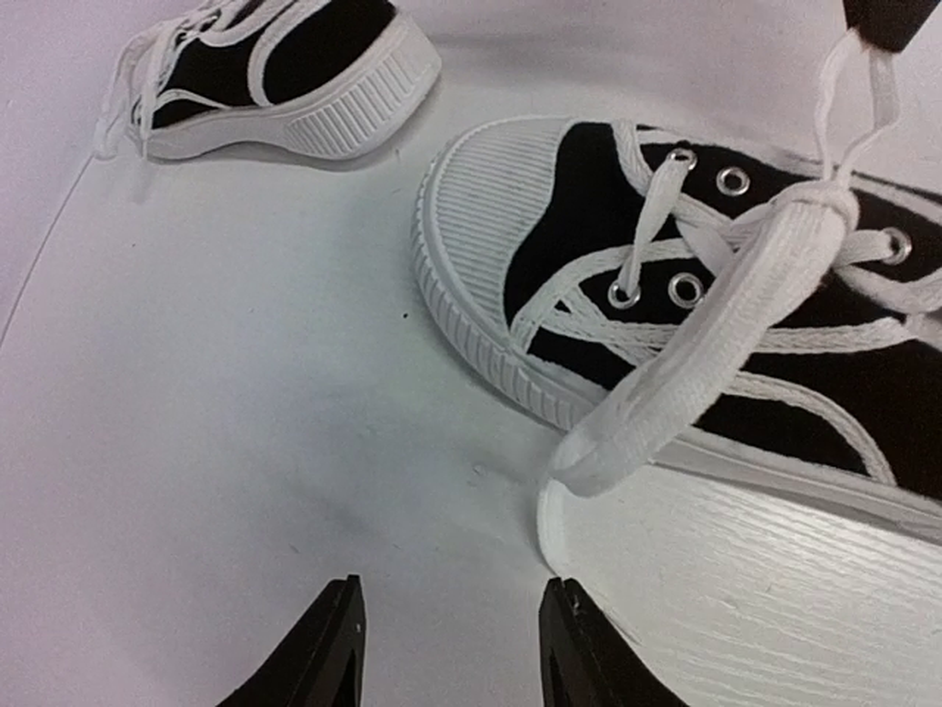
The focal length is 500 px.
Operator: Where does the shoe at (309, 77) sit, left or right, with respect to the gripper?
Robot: Left.
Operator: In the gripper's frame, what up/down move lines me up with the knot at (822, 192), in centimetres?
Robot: 8.1 cm up.
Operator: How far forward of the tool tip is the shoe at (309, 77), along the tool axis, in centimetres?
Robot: 13.9 cm.
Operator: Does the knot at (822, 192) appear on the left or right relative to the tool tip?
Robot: Right.
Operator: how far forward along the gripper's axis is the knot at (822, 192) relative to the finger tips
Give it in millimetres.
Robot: 23 mm.
